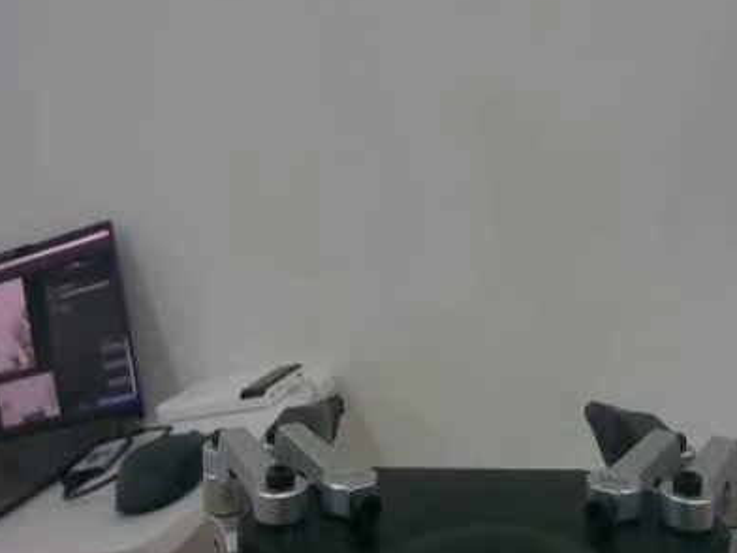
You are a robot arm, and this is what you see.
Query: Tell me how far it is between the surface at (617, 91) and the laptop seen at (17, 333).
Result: 32.4 inches.
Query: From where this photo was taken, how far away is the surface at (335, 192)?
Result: 28.9 inches.
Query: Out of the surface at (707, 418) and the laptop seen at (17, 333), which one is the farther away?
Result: The laptop seen at (17, 333).
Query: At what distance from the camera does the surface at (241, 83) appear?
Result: 29.7 inches.
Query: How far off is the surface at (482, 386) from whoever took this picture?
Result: 28.0 inches.
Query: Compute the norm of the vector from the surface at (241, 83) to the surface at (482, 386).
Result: 18.0 inches.
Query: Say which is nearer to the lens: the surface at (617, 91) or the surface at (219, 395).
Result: The surface at (617, 91).
